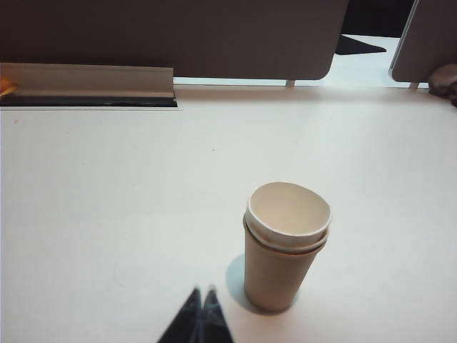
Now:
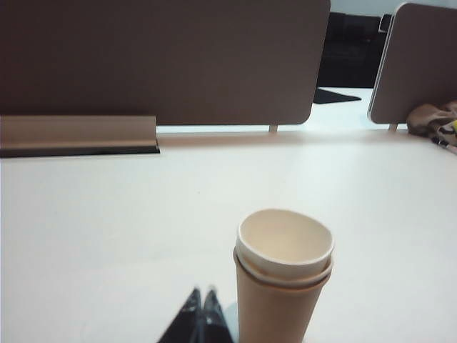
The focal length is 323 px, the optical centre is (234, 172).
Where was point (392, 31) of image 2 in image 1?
out of view
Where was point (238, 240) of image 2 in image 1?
[248, 210]
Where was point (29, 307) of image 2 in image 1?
[68, 249]
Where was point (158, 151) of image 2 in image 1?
[175, 104]
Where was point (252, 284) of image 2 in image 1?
[257, 246]
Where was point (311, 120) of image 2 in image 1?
[331, 73]
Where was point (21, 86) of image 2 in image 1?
[43, 33]
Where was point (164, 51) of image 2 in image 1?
out of view
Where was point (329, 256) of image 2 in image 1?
[325, 229]
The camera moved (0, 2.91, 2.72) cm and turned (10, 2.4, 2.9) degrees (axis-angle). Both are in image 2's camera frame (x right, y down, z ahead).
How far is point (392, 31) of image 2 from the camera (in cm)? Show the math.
Same point in image 1: out of view, so can't triangulate
Depth by eye: about 85.1 cm
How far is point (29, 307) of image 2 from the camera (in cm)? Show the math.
Same point in image 1: (68, 249)
Lens distortion: small
Without the rotation = (68, 249) rotated by (-10, -2.4, -2.9) degrees = (45, 324)
Disparity in y = 324 - 307 = 17 px
Pixels from centre = 324 - 172 = 152 px
Depth = (focal length * move down - pixels from centre * move ahead) / disparity = (323 * 2.91 - 152 * 2.72) / 17 = (939.93 - 413.44) / 17 = 526.49 / 17 = 31.0 cm
